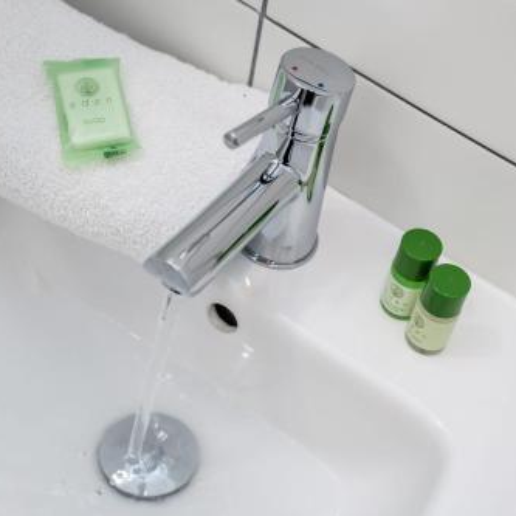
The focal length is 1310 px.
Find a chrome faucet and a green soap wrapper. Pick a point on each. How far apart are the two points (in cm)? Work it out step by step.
Chrome faucet: at (268, 178), depth ≈ 72.8 cm
Green soap wrapper: at (90, 110), depth ≈ 78.7 cm
Offset across the image ≈ 11.7 cm
Depth offset = 78.7 - 72.8 = 5.9 cm
Straight-line distance = sqrt(offset across the image^2 + depth offset^2) = sqrt(11.7^2 + 5.9^2) = 13.1 cm
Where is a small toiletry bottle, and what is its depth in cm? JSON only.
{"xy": [409, 271], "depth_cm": 75.3}
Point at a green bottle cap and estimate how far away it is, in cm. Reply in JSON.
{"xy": [445, 290], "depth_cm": 72.7}
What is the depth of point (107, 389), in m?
0.833
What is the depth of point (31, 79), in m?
0.804
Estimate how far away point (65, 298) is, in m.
0.861
